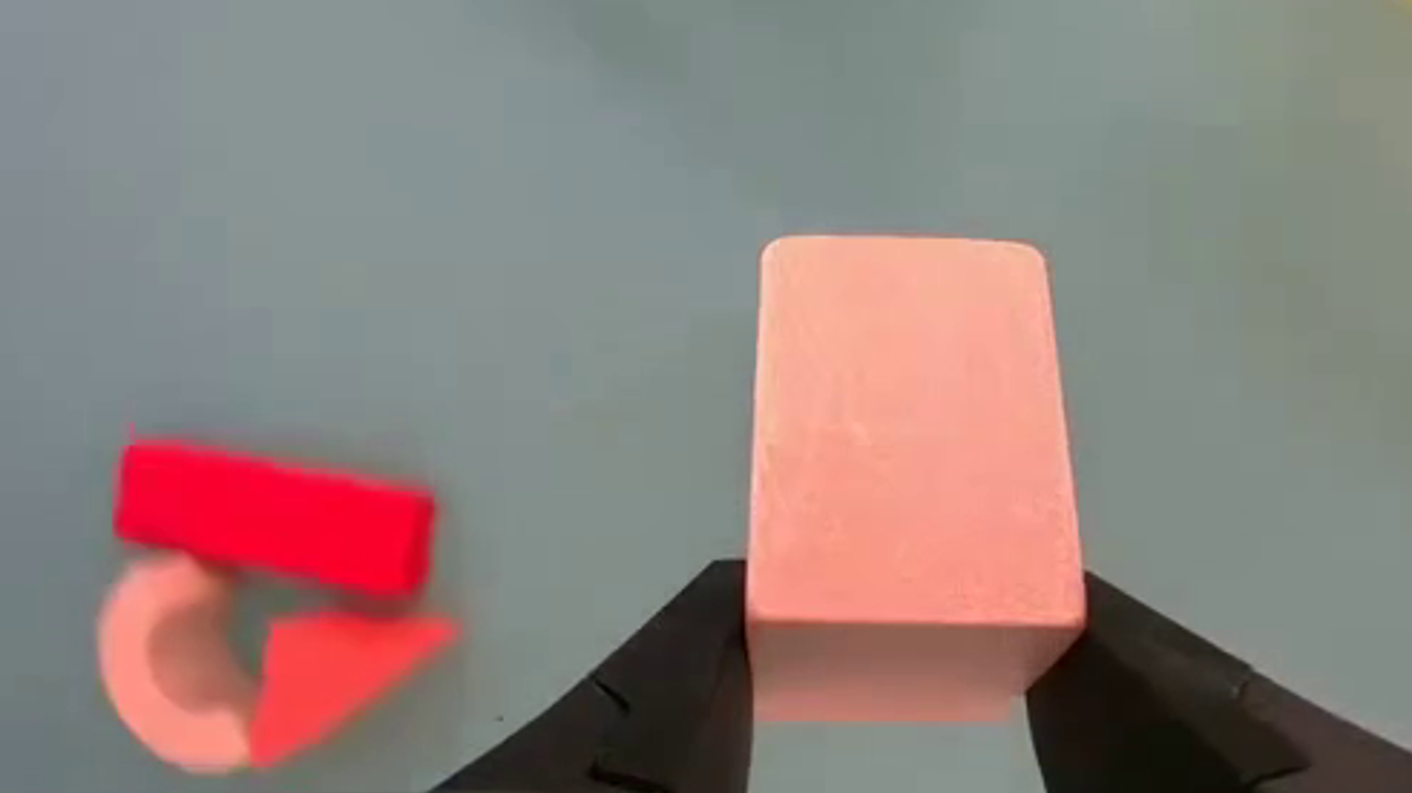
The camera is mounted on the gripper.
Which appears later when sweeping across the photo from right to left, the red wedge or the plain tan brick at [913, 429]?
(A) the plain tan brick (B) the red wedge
B
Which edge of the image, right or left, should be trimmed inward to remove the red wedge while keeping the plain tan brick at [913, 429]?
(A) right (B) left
B
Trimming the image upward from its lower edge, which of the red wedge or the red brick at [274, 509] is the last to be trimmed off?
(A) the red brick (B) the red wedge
A
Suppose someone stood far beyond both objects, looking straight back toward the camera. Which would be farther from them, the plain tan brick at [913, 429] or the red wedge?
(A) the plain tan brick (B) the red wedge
A
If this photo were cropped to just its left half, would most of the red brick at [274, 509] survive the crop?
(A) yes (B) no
A
